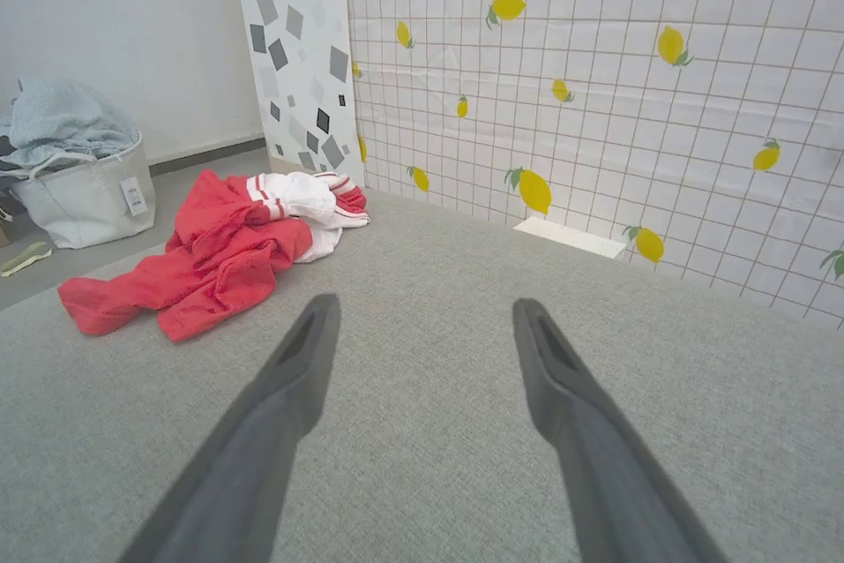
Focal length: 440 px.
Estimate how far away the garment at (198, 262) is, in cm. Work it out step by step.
True span ≈ 16.1 cm
Edges: (116, 328), (277, 200)
Span in pixels = √((277 − 116)² + (328 − 200)²) = 206 px
Depth = focal length × true span ÷ span in pixels = 440 × 16.1 ÷ 206 = 34.4 cm
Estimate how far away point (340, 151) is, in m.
1.389
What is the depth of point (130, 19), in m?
1.556
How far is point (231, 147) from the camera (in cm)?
201.7
